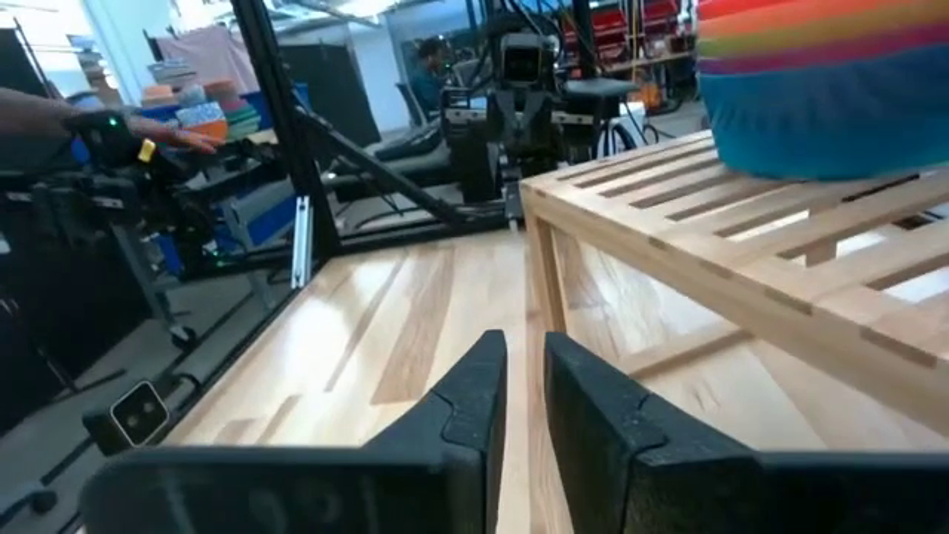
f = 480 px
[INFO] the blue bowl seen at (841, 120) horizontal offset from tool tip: 5.4 inches to the right
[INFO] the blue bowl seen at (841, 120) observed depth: 7.7 inches
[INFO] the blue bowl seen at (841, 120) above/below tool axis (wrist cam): 1.7 inches up
